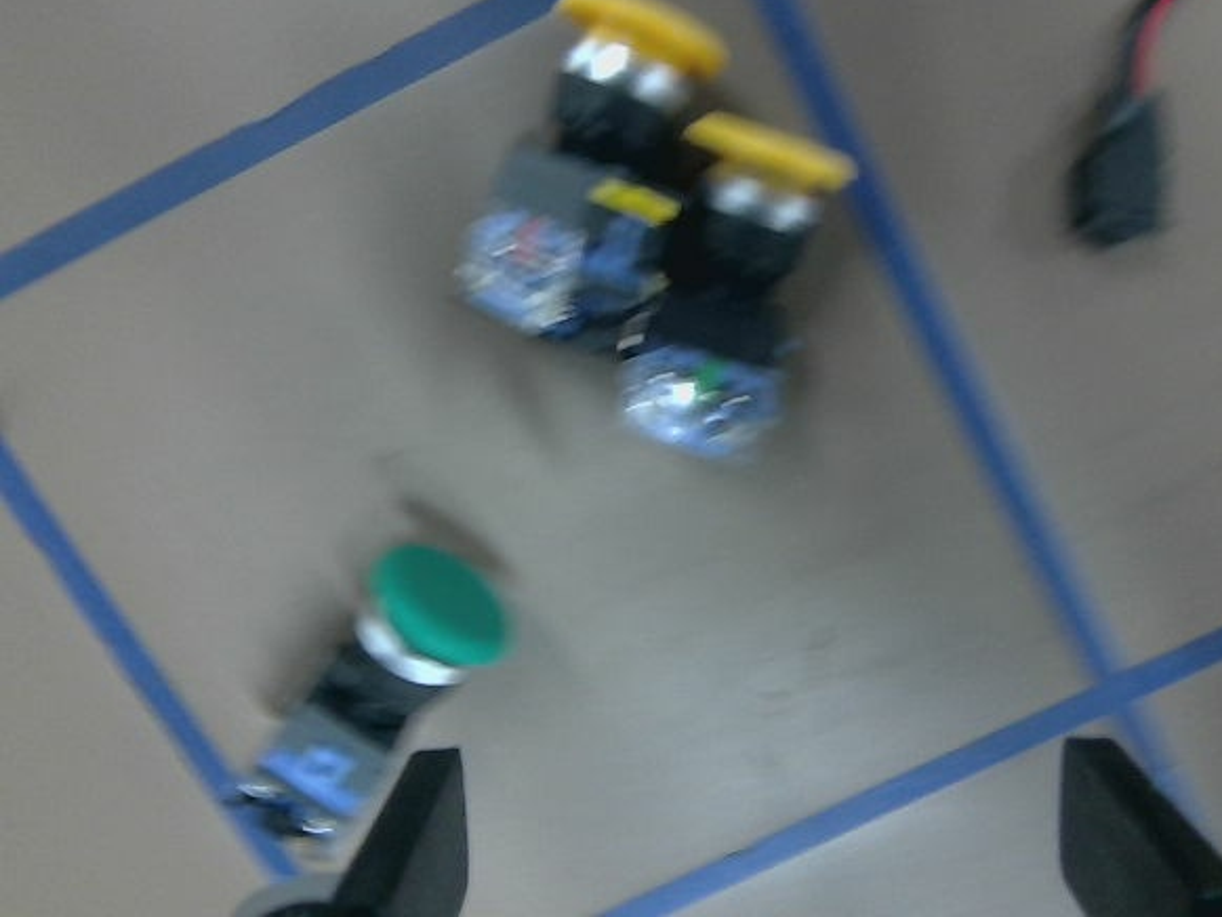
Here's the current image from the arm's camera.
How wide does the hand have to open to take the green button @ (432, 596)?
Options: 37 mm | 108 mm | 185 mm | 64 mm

37 mm

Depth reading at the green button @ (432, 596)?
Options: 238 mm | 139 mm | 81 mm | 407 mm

238 mm

